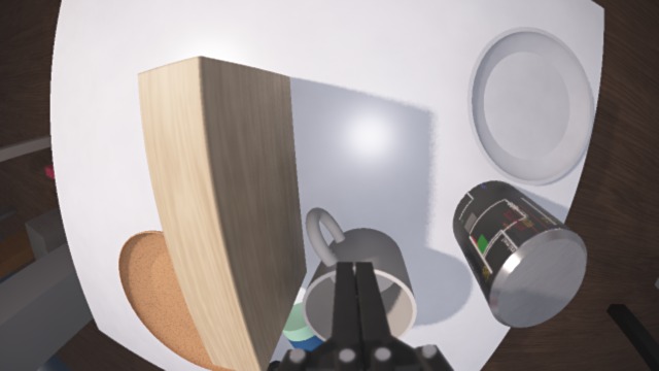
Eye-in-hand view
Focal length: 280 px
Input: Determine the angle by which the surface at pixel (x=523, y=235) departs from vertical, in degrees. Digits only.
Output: 0
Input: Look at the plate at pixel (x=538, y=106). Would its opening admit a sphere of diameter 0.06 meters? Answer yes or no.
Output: Yes.
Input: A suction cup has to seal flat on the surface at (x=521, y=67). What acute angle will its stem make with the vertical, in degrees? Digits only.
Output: 0
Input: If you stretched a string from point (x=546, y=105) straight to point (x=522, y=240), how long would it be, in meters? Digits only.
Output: 0.14
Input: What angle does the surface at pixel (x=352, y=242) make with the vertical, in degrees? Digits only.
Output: 5
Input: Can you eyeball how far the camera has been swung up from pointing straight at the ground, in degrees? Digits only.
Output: 19
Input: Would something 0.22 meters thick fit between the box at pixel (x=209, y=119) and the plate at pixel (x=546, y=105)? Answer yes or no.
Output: No.
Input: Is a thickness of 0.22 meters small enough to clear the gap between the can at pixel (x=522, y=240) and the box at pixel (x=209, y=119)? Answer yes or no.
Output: No.
